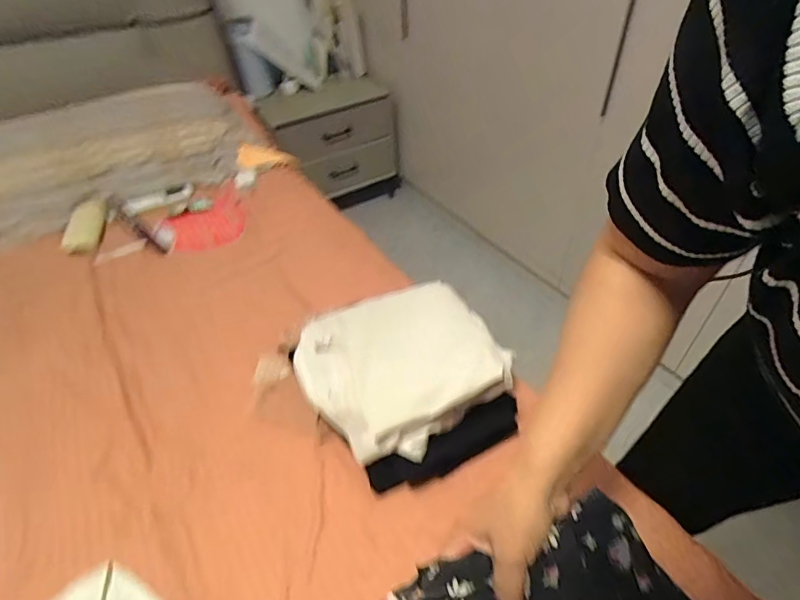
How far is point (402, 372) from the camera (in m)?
0.600
